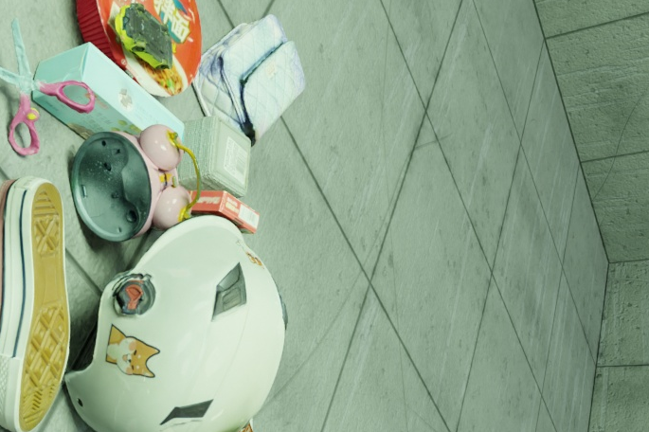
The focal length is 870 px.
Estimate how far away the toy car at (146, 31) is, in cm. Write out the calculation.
Opposite edges: (115, 15), (172, 65)
Actual size ≈ 8.3 cm
Size in pixels = √((172 - 115)² + (65 - 15)²) = 76 px
Distance = focal length × actual size / size in pixels = 870 × 8.3 / 76 = 95.0 cm
